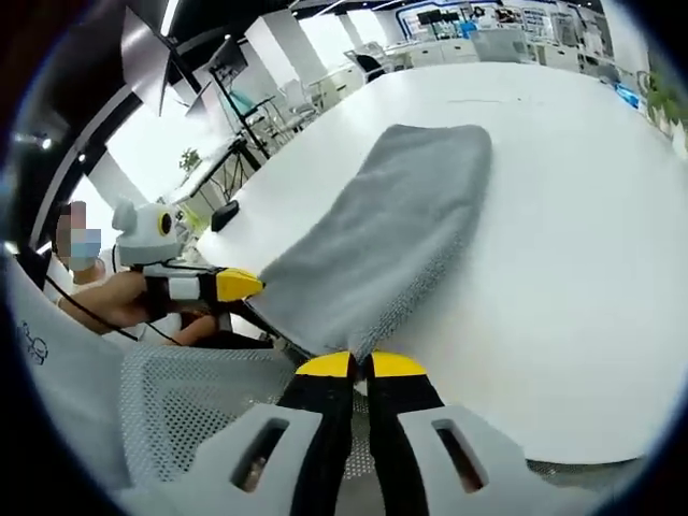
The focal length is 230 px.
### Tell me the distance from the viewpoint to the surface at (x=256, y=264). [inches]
12.9 in.

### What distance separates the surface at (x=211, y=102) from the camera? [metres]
0.531 m.

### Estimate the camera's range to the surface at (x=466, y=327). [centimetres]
15.9 cm.

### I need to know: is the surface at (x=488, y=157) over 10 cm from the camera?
Yes.

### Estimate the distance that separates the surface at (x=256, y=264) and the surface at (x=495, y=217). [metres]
0.328 m.

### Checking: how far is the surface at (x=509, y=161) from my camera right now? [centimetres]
23.7 cm.

